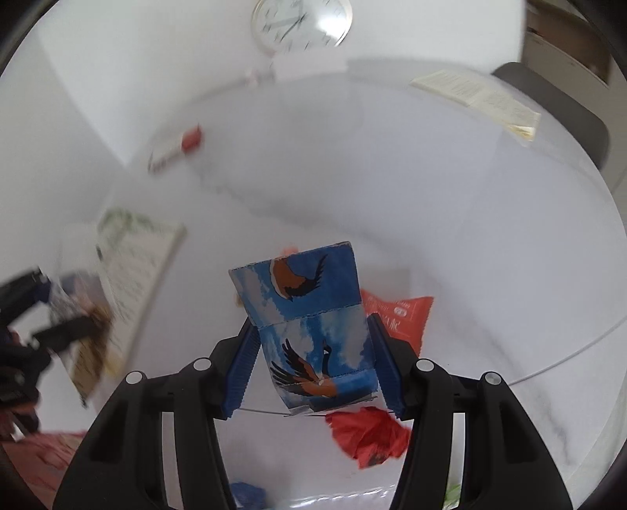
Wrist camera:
If the camera's axes are x right, y down, z forward, what are the coordinates of the red snack packet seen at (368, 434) relative to the camera, in centimeters? Answer: [4.2, 13.1, 14.2]
